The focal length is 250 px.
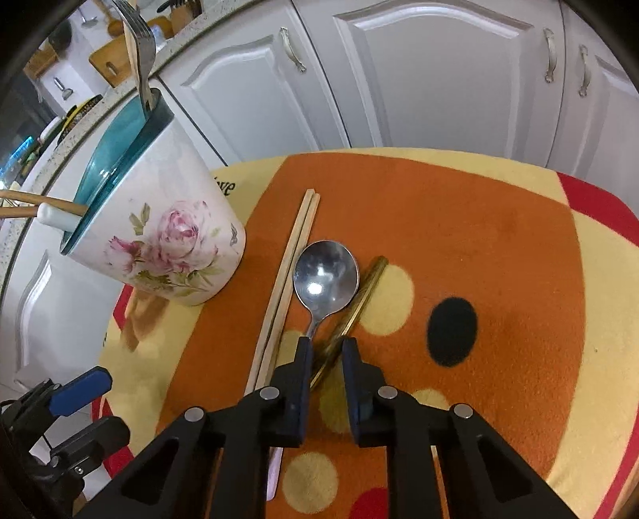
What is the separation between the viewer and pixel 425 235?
0.460 feet

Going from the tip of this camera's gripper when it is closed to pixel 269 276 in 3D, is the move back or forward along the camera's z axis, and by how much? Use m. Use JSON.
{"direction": "forward", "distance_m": 0.037}

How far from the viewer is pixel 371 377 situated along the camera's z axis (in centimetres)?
8.9

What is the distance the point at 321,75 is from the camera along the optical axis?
0.348 m

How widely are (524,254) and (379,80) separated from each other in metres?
0.408

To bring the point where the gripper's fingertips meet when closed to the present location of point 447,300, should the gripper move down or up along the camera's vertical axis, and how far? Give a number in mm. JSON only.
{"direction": "up", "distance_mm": 28}

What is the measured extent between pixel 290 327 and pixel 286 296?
0.019 m

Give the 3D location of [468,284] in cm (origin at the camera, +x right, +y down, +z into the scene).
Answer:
(8.1, 0.1, 11.9)

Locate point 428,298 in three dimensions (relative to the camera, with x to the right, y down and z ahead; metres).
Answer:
(0.057, 0.008, 0.124)

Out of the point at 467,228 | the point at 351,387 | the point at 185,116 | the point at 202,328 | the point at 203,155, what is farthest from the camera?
the point at 203,155

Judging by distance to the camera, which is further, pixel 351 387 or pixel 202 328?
pixel 202 328

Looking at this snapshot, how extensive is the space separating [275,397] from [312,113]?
555 millimetres

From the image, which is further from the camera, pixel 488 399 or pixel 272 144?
pixel 272 144

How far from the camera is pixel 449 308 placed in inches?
4.63

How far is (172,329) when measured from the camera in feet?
0.589

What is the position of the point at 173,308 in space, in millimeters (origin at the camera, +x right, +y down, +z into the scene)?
(-133, 22, 190)

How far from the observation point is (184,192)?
117 mm

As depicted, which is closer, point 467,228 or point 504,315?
point 504,315

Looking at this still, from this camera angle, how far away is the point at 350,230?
0.160 metres

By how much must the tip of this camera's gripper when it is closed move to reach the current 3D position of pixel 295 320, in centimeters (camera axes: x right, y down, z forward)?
(-1.7, -1.4, 1.6)

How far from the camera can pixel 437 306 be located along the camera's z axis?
120mm

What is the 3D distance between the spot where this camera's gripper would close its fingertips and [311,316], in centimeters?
2.3

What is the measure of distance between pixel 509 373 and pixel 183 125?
0.843 meters

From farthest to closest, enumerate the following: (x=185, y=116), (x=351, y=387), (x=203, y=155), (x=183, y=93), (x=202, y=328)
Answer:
1. (x=203, y=155)
2. (x=185, y=116)
3. (x=183, y=93)
4. (x=202, y=328)
5. (x=351, y=387)

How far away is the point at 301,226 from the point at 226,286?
0.072 meters

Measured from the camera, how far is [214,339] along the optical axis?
0.160 meters

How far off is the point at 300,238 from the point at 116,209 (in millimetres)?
117
